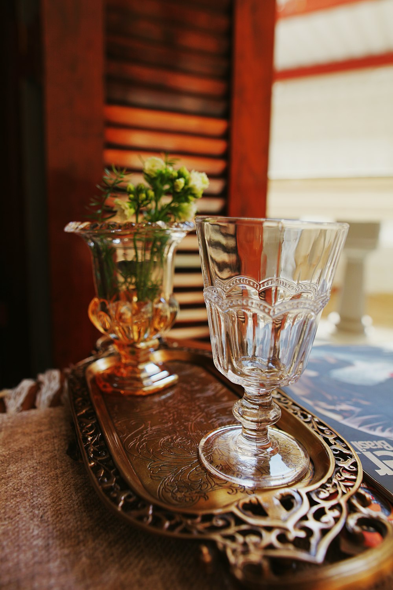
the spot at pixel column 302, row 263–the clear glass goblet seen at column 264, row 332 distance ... 0.047m
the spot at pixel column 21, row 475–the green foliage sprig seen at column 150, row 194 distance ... 0.222m
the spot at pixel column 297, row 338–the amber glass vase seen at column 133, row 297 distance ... 0.151m
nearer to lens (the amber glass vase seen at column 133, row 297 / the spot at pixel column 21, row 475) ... the spot at pixel column 21, row 475
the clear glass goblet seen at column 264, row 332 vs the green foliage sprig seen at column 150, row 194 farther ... the green foliage sprig
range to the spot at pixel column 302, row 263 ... 0.336m
